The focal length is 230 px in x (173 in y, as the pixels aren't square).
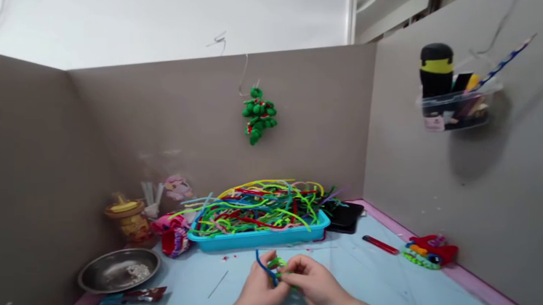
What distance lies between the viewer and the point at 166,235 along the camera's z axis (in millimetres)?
551

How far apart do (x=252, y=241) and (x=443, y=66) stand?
1.797ft

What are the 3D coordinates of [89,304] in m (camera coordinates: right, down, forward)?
(-0.353, 0.387, 0.361)

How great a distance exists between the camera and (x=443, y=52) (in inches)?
13.35

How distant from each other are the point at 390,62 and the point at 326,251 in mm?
631

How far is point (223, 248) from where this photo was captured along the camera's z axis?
53.0 centimetres

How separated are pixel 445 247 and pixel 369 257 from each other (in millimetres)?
151

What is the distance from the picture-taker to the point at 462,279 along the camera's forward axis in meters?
0.393

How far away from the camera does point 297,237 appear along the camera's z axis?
0.544 meters

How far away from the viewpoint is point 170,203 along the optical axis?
693 millimetres

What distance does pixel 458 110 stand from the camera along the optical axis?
0.374m

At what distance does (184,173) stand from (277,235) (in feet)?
1.217

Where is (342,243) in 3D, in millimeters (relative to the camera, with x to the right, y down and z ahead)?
(178, 298, 528)

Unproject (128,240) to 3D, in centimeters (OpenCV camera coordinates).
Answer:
(-37.9, 30.7, 54.3)

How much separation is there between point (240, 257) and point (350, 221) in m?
0.346

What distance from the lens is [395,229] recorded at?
595 millimetres

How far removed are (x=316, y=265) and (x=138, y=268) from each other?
0.427m

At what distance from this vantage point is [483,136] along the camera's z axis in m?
0.395
